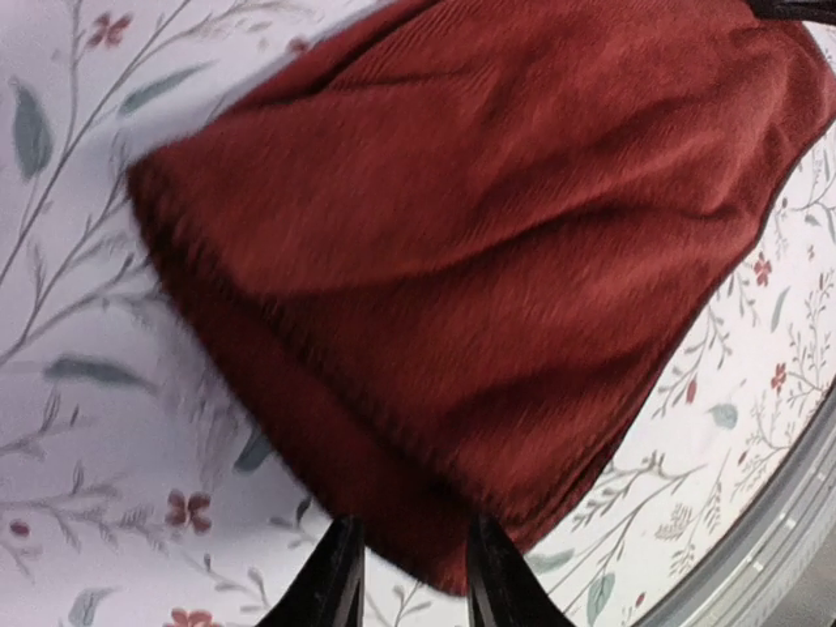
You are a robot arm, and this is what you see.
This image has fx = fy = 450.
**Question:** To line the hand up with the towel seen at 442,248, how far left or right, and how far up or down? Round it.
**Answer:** right: 0.01 m; up: 0.05 m

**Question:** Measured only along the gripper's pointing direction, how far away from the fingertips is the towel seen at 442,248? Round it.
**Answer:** 0.04 m

